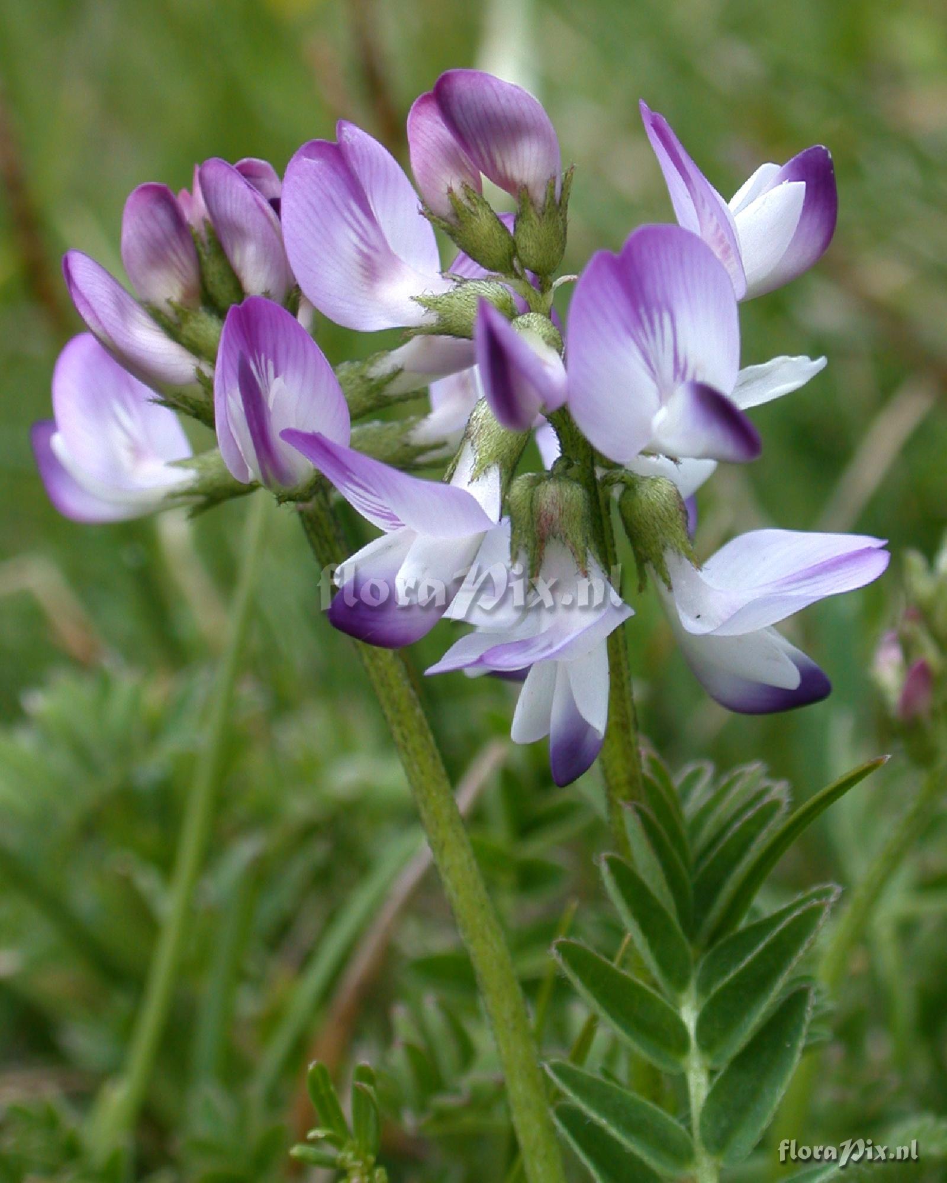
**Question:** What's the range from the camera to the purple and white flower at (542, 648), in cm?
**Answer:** It's about 10.9 cm away.

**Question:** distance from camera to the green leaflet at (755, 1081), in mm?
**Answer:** Close to 115 mm.

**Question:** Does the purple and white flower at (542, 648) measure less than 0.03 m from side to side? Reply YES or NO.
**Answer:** YES.

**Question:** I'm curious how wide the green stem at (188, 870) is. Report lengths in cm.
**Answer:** I'd say 0.2 cm.

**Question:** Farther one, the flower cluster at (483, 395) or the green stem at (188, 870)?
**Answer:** The green stem is the farther one.

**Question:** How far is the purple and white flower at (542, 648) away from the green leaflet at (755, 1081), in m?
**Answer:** It comes to 0.027 m.

